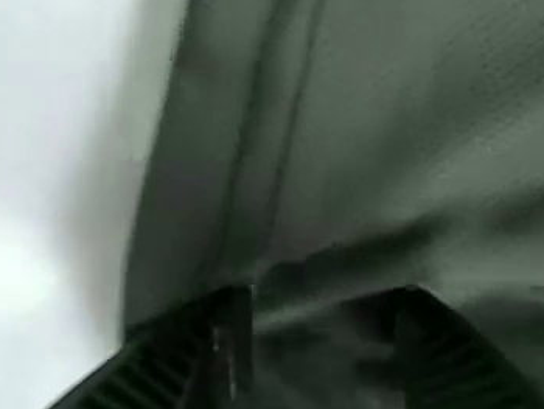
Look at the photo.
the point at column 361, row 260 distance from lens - 12.8 centimeters
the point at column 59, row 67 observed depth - 13.5 centimeters
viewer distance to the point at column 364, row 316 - 13.4 centimeters
